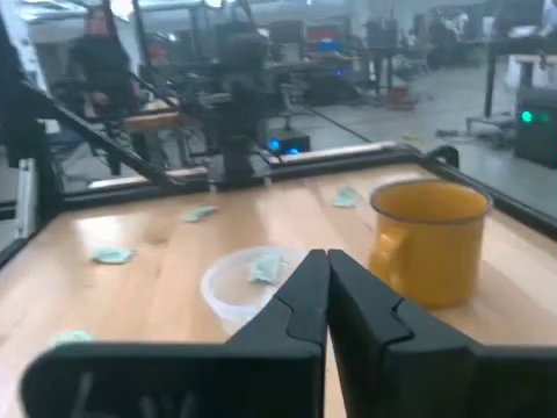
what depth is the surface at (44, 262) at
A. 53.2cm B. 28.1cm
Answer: A.
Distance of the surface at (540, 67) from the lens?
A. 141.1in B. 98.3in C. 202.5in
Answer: A.
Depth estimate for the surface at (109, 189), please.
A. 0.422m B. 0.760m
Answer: B.
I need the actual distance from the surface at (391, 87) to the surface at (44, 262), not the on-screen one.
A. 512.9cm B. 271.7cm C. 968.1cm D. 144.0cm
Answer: A.
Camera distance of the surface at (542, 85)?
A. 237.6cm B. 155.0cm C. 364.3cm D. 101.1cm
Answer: C.
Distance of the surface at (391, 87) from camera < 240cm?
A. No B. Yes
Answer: A.
